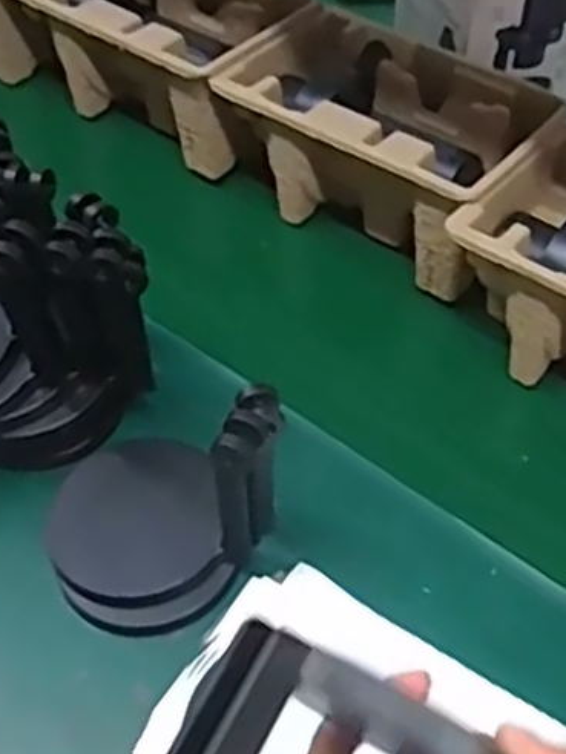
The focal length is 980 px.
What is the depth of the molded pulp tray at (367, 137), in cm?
73.3
